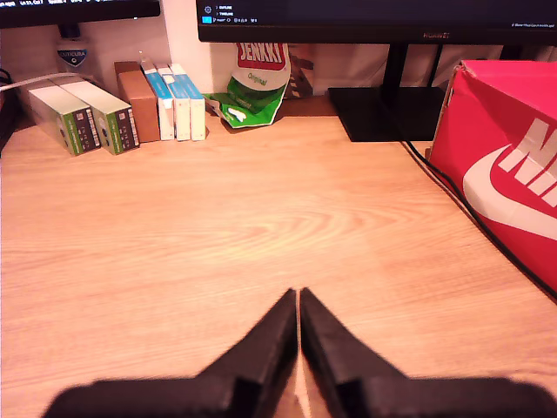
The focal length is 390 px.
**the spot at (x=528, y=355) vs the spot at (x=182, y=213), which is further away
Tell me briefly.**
The spot at (x=182, y=213) is further away.

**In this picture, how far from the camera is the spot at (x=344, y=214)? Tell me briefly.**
About 37 centimetres from the camera.

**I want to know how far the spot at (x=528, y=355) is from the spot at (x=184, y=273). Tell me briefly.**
Straight line: 24 centimetres.

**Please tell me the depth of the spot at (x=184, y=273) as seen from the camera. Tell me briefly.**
The camera is 30 centimetres from the spot at (x=184, y=273).

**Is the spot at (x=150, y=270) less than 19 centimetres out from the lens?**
No.

